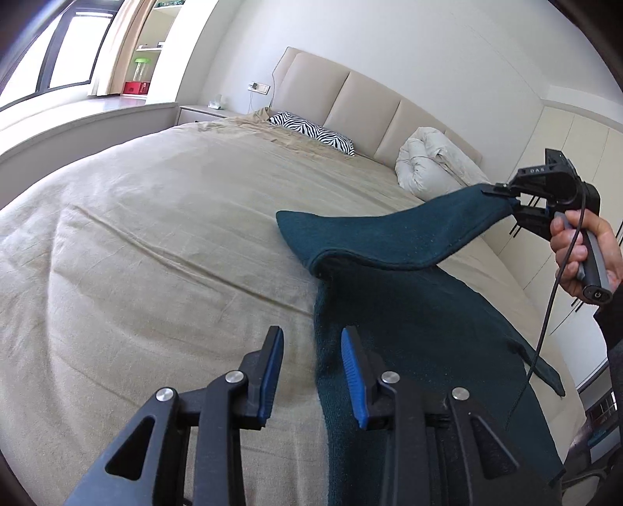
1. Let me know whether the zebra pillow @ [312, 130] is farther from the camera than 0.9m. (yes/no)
Yes
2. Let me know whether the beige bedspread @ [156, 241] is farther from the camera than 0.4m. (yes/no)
No
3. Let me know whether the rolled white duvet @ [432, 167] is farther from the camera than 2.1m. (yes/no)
No
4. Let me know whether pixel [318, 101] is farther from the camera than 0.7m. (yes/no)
Yes
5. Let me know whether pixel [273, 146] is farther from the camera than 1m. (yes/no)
No
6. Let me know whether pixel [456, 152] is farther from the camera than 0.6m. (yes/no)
Yes
